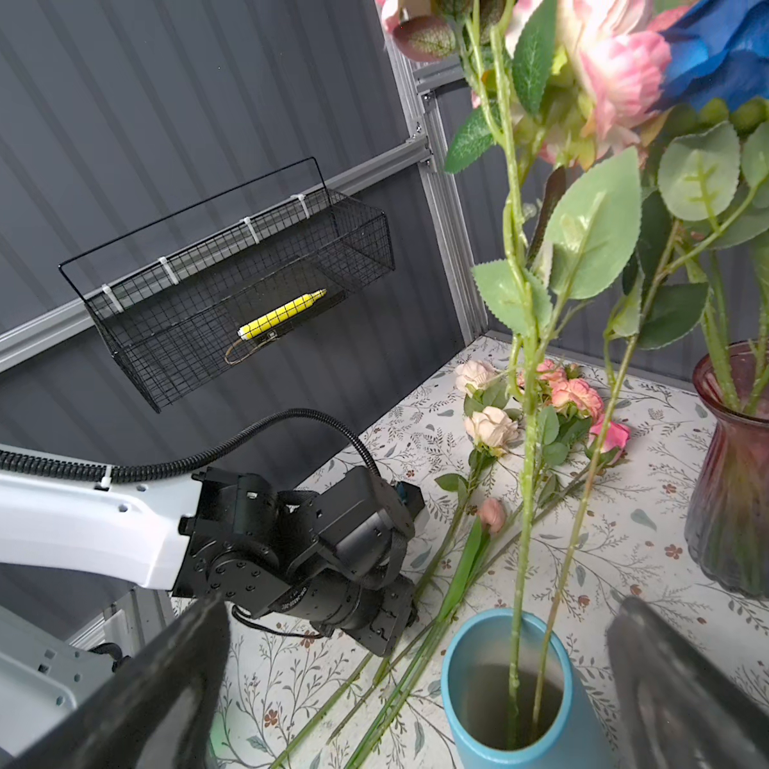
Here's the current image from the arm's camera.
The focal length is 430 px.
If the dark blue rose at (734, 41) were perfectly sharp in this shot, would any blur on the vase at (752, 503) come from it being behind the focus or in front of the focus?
behind the focus
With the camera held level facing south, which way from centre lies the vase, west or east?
west
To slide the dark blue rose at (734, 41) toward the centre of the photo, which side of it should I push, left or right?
right
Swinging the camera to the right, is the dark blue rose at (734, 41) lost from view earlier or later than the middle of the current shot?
later
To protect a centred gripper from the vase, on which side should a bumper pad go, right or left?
right
